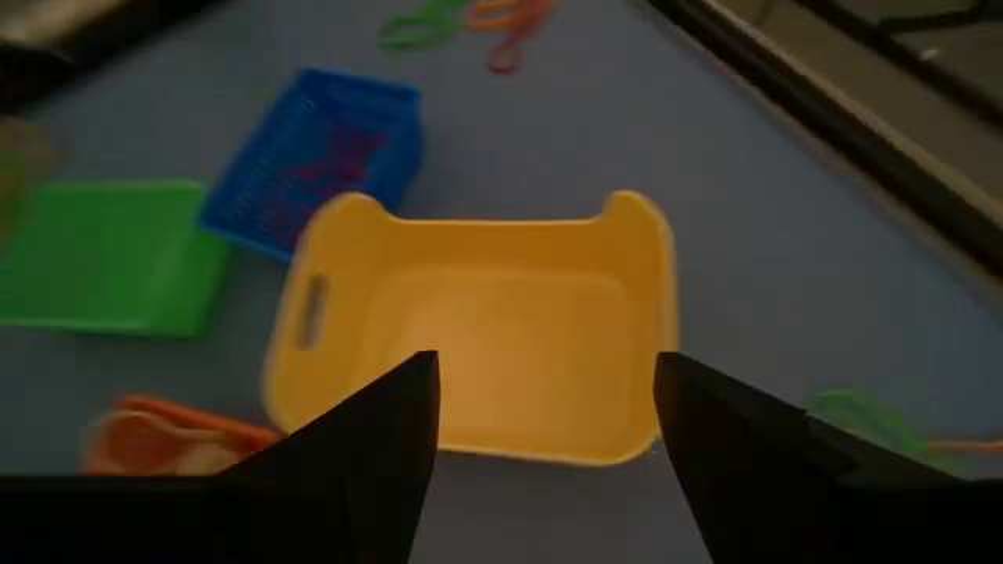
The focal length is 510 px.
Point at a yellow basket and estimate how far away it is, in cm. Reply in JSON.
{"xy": [469, 353], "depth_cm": 33.4}
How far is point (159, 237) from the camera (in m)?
0.411
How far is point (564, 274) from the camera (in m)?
0.342
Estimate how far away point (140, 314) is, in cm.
39.4
